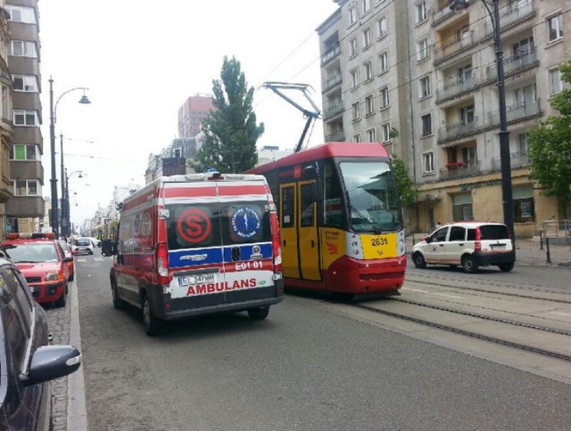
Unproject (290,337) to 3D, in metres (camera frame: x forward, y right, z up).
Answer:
(8.07, 0.07, -1.83)

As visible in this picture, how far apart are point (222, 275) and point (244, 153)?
40.7 m

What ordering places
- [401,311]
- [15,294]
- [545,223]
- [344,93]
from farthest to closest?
[344,93] > [545,223] > [401,311] > [15,294]

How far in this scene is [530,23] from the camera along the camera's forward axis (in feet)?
101

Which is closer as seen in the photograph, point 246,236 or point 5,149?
point 246,236

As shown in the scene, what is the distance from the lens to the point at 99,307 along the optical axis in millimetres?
12625

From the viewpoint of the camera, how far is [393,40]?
42250 mm

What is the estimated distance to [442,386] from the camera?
5.36m

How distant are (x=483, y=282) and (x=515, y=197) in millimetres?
20663

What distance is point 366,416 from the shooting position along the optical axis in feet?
15.3

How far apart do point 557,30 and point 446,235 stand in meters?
17.7

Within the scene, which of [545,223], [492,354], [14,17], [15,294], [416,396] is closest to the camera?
[15,294]

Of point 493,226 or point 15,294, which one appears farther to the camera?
point 493,226

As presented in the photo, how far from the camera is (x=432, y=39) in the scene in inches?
1556

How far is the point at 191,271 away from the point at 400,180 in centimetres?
2816

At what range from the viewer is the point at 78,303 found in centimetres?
1353

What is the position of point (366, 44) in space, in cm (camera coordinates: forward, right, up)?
(4647, 699, 1487)

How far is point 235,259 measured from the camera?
8594mm

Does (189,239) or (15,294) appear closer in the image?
(15,294)

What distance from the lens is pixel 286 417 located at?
474 cm

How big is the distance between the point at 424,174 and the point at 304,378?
3680cm

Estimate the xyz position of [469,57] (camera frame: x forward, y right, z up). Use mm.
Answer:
(36031, 12365, 10628)

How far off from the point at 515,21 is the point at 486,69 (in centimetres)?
337
